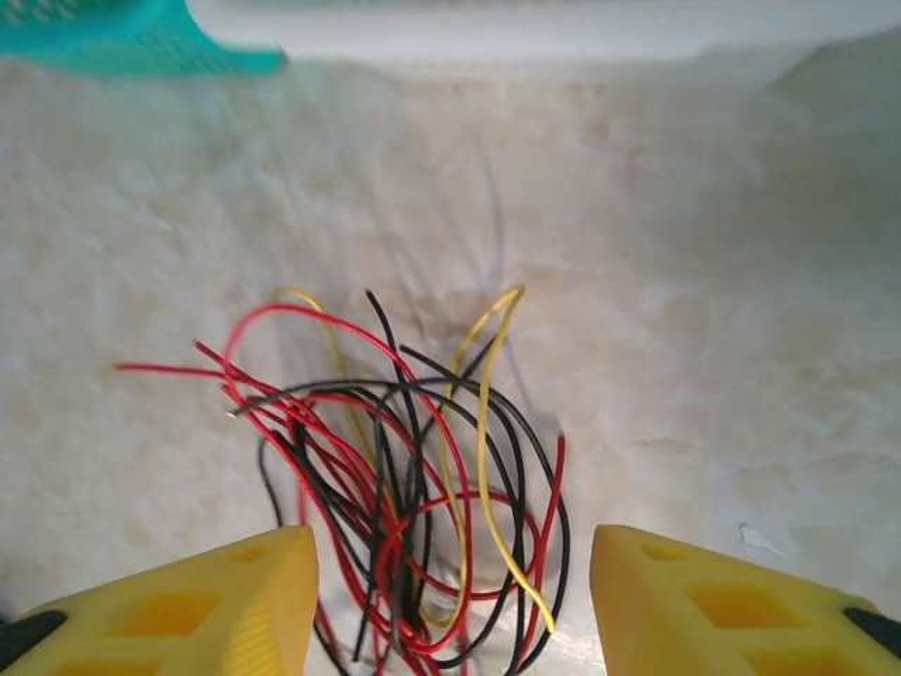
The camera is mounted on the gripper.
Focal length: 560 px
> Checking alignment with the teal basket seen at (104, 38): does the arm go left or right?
Left
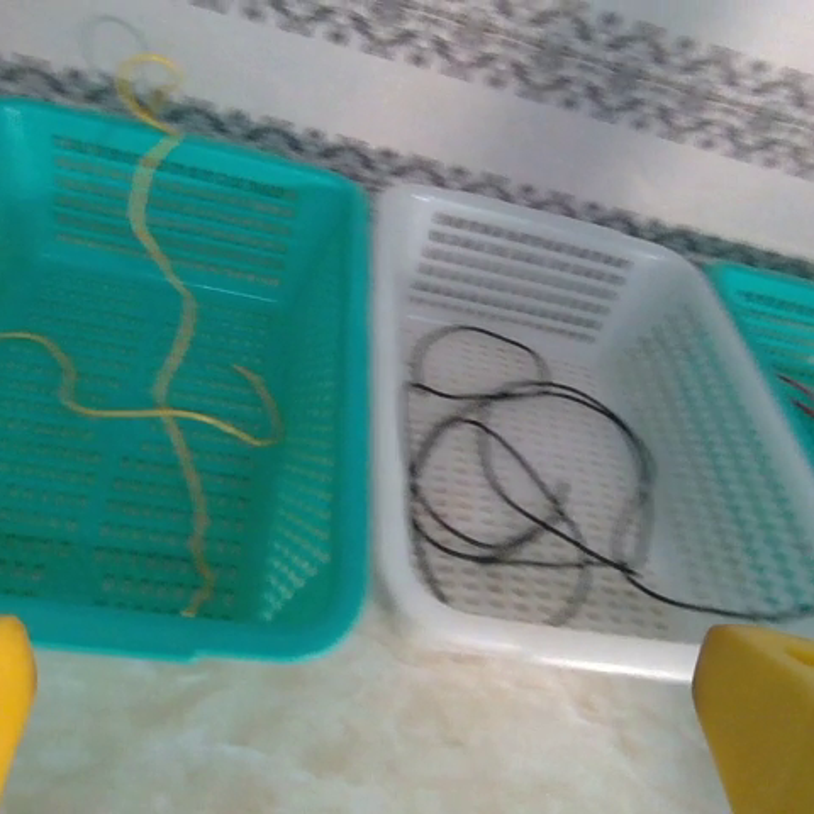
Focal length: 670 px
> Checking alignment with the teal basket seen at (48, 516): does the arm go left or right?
Left
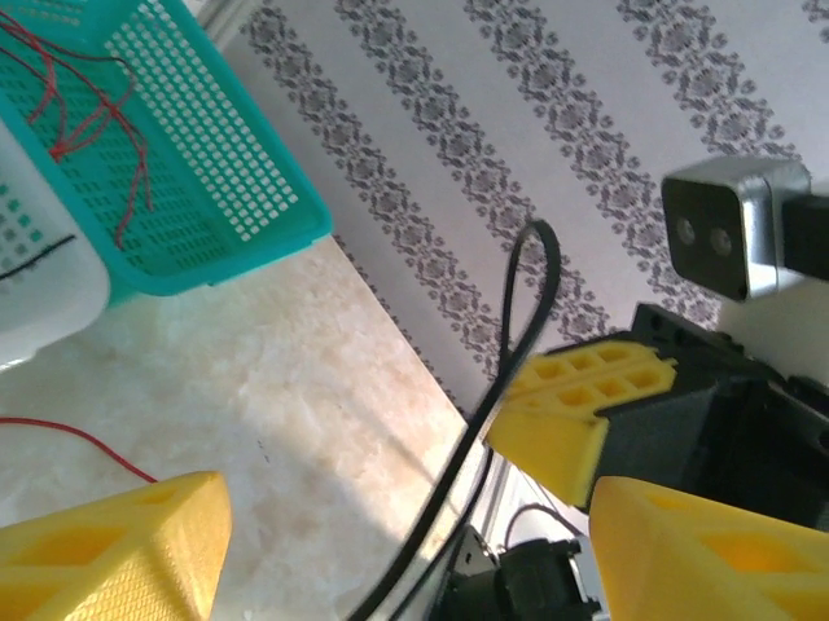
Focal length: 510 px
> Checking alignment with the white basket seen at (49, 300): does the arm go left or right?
Left
